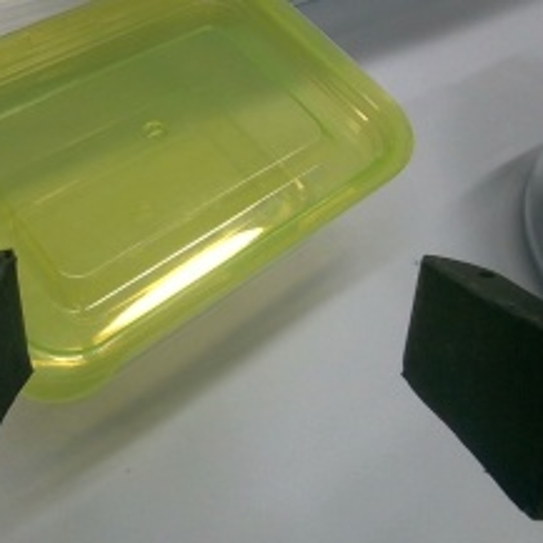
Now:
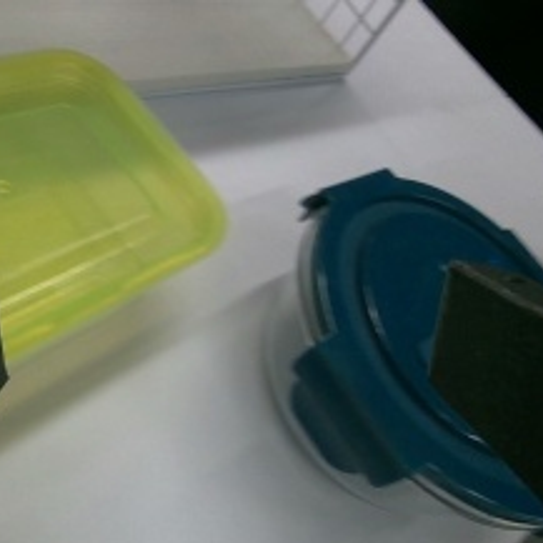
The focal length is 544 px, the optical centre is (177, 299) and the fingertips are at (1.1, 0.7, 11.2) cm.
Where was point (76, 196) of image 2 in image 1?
[231, 130]
